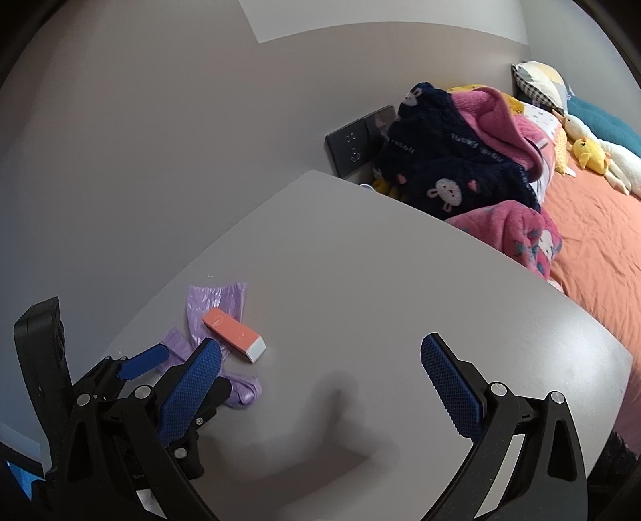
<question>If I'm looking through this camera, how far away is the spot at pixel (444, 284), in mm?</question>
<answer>About 186 millimeters.</answer>
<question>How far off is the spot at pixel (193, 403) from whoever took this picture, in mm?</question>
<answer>About 75 millimeters.</answer>
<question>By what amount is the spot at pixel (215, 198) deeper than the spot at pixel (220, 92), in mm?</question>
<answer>About 75 millimeters.</answer>
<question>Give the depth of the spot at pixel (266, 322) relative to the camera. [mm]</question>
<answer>About 218 millimeters.</answer>
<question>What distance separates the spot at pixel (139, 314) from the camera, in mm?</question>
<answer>About 286 millimeters.</answer>
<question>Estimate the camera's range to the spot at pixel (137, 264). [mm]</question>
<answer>About 261 millimeters.</answer>
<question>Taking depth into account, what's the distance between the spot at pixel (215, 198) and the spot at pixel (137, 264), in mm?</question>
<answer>About 142 millimeters.</answer>
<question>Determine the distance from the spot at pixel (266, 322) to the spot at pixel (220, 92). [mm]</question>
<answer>About 271 millimeters.</answer>
